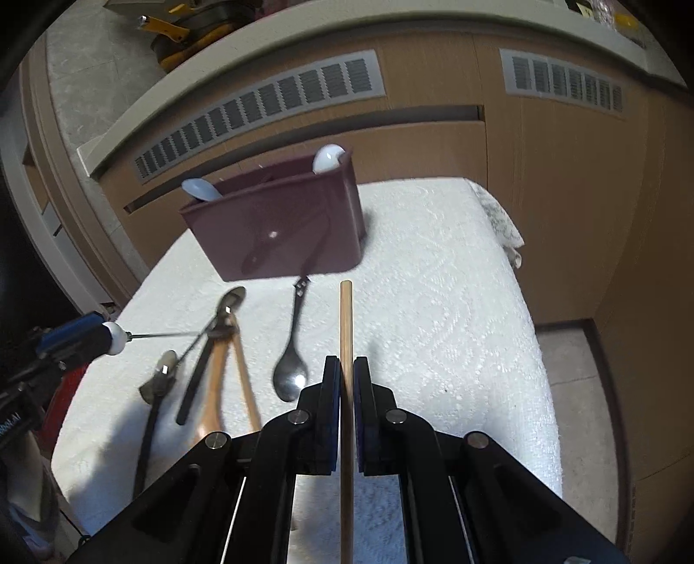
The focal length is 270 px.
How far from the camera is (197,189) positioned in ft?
0.858

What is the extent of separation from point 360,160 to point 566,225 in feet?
1.406

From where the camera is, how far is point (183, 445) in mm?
159

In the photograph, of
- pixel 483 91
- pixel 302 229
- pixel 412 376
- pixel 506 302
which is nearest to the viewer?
pixel 412 376

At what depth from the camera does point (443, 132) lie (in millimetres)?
342

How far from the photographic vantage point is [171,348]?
0.244 metres

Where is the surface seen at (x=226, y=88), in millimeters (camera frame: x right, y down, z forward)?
(-207, -359, 326)

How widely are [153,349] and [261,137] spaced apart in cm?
37.6

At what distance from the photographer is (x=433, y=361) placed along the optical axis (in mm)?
174

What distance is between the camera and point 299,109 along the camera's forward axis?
352mm

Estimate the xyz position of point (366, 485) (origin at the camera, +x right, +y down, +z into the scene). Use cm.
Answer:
(1.2, 10.9, 12.4)

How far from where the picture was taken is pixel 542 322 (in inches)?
23.32

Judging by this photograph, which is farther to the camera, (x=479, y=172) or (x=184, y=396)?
(x=479, y=172)

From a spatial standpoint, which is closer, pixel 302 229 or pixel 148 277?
pixel 302 229

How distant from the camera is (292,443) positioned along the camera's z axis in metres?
0.068

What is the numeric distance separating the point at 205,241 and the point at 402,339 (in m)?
0.227

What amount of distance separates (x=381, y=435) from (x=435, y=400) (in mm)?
94

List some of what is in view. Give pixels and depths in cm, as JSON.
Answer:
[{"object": "steel spoon", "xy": [292, 352], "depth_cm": 20.1}, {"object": "wooden spoon", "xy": [211, 391], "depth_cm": 18.8}, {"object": "maroon utensil caddy", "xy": [278, 234], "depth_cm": 24.1}, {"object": "white embossed cloth", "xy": [454, 303], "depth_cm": 20.5}, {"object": "wooden chopstick", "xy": [243, 382], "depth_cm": 19.3}]
